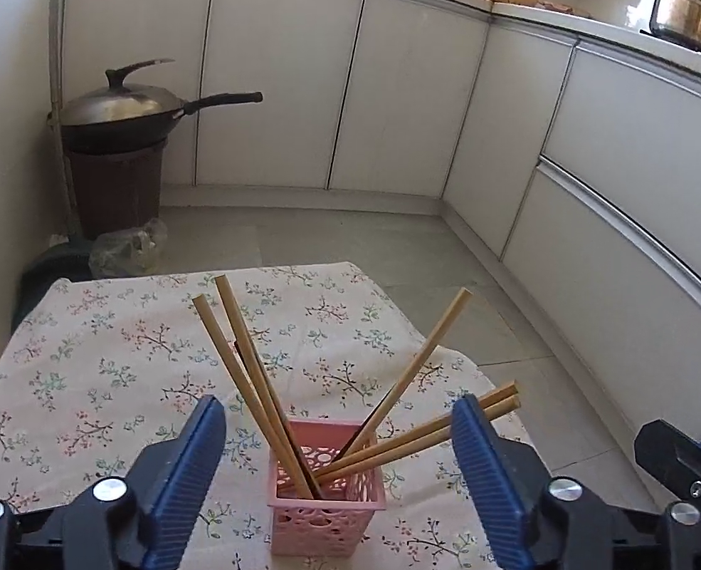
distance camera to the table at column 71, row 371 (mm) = 394
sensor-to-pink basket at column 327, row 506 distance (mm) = 252
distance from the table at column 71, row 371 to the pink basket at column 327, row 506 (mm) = 321
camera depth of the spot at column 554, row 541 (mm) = 71
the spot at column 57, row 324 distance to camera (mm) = 442
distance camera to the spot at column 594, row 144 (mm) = 820
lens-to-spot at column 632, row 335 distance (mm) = 746
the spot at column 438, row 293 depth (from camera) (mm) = 1149
